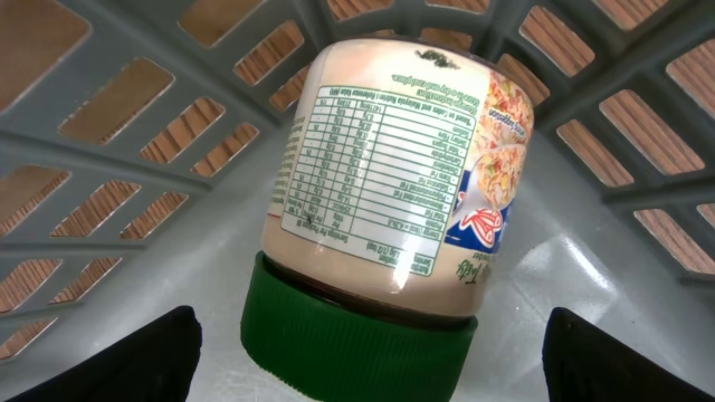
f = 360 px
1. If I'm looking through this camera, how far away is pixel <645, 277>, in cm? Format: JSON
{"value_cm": 12.9}
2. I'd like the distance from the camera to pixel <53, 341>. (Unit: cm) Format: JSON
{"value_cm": 15.1}
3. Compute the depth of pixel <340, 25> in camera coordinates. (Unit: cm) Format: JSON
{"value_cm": 10.8}
